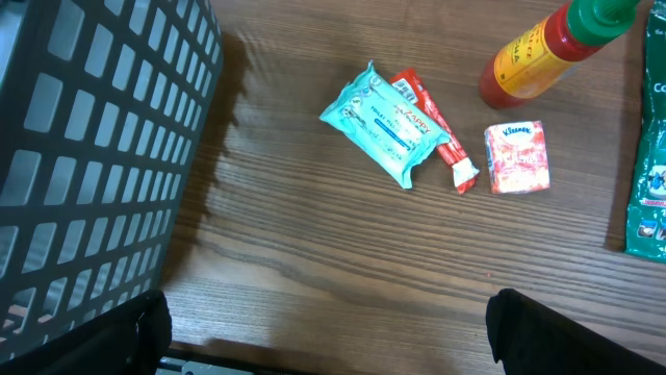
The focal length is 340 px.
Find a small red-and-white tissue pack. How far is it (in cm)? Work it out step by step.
Location: (517, 156)
Opposite edges: (513, 123), (521, 192)
Size in the image = sqrt((521 - 513)^2 + (192 - 123)^2) = 69 px
True size ≈ 7.4 cm
Distance = focal length * true size / size in the image = 340 * 7.4 / 69 = 36.5 cm
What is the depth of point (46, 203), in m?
0.172
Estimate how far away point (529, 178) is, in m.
0.355
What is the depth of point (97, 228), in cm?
22.2
